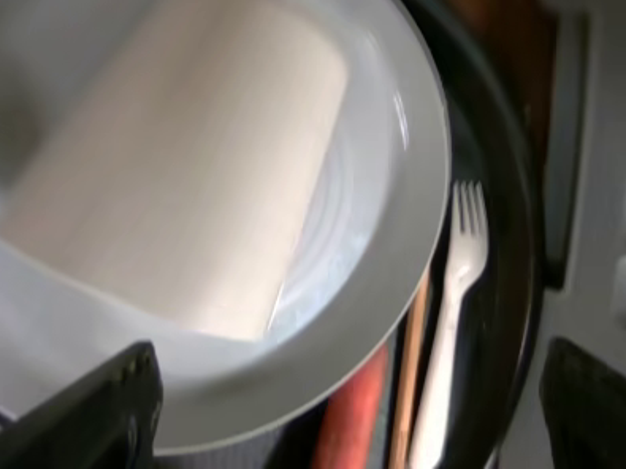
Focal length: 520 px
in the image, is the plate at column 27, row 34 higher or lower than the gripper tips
higher
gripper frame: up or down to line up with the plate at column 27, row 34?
up
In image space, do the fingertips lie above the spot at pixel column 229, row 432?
yes
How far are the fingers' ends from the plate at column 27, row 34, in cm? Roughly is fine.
13
